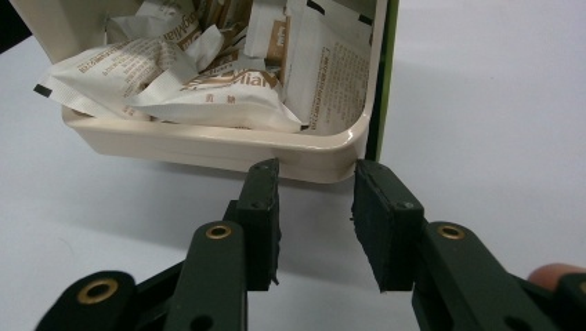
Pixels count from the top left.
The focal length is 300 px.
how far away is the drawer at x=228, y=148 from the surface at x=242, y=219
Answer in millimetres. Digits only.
36
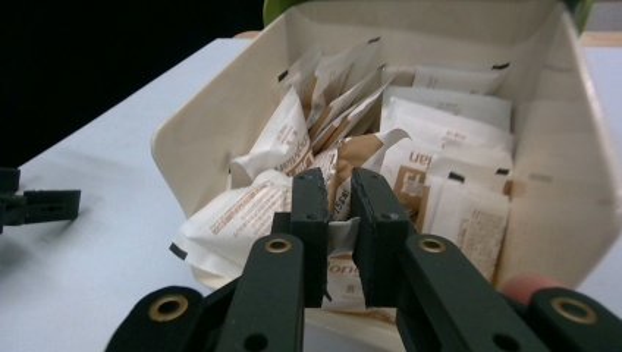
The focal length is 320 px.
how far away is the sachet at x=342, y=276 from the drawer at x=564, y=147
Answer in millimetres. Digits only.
78
